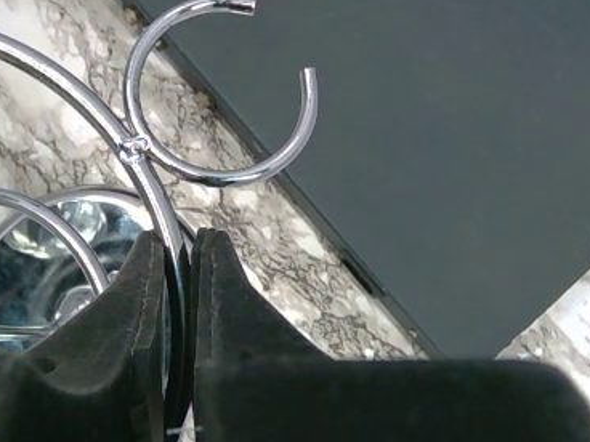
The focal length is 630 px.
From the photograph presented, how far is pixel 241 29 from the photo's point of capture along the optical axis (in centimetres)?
33.9

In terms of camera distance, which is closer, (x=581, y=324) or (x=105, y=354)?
(x=105, y=354)

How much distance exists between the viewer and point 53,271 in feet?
1.106

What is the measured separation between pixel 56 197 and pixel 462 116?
8.94 inches

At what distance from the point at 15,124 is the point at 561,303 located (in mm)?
338

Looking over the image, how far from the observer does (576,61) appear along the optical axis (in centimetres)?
35.7

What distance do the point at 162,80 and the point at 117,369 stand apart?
12.86 inches

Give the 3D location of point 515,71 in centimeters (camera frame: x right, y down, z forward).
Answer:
(11.9, -8.2, 35.2)

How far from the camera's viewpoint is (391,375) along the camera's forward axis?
0.115 ft

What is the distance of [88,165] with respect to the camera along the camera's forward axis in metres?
0.363

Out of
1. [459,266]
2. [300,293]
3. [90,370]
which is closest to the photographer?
[90,370]

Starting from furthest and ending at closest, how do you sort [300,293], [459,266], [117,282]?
[300,293] → [459,266] → [117,282]

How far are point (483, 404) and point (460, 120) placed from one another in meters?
0.326

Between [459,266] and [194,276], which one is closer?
[194,276]

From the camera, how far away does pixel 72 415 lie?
0.044m

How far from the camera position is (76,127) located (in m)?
0.365

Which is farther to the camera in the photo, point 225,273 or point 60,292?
point 60,292

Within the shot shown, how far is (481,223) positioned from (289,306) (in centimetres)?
11.4

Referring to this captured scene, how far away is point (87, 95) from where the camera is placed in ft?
0.440

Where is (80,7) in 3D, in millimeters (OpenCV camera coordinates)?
(-135, -135, 374)

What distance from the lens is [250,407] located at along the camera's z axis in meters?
0.036

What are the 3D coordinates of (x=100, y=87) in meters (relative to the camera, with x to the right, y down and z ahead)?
(-0.119, -0.082, 0.370)

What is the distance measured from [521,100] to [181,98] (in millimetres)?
192
